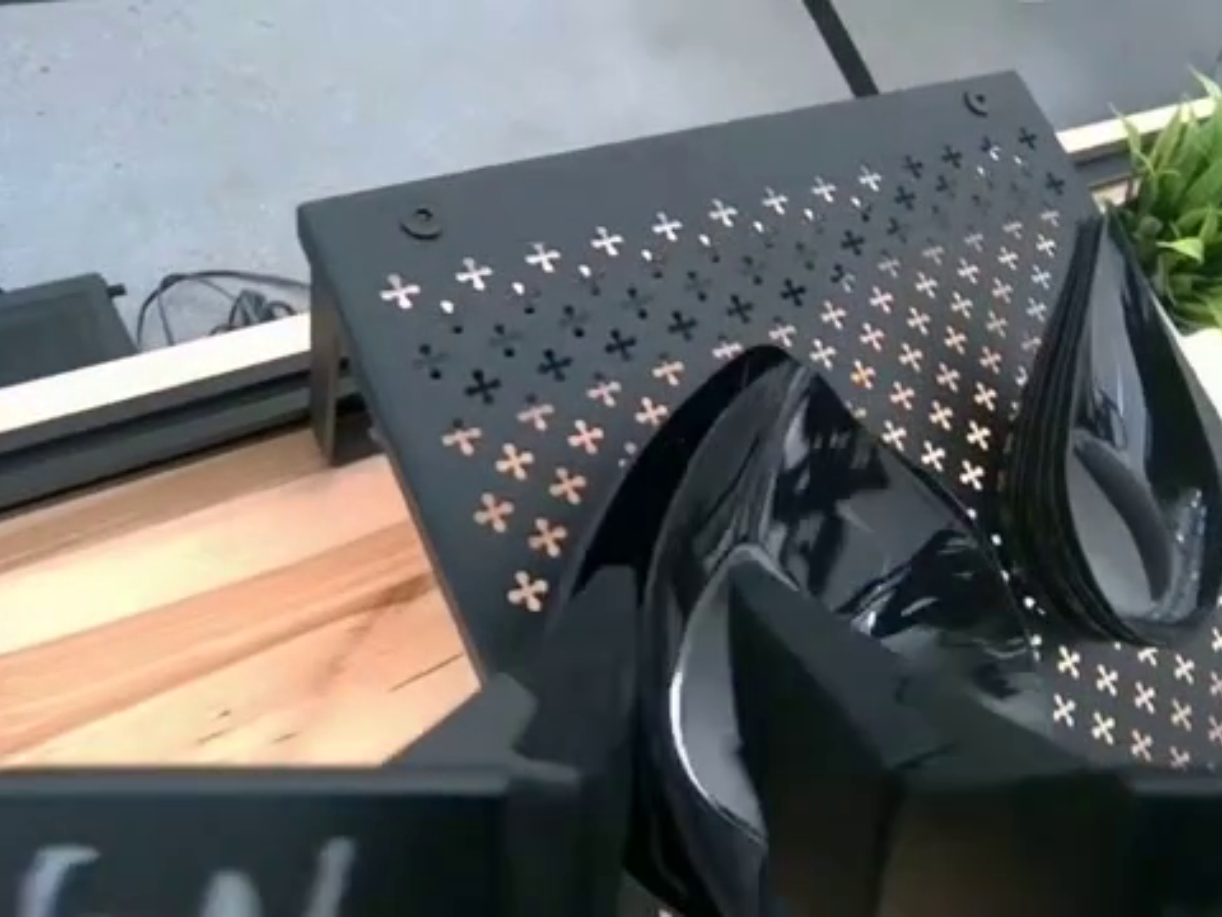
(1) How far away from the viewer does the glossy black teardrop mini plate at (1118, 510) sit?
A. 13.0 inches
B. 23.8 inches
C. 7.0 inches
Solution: C
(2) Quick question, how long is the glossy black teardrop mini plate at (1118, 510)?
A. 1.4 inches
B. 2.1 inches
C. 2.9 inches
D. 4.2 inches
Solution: C
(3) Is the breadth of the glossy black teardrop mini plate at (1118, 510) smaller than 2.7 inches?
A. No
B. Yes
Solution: B
